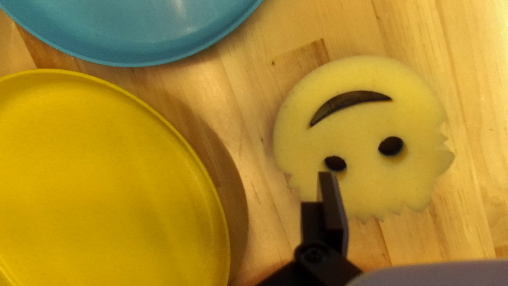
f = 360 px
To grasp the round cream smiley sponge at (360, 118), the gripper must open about 9.8 cm.
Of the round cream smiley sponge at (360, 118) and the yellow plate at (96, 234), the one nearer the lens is the round cream smiley sponge.
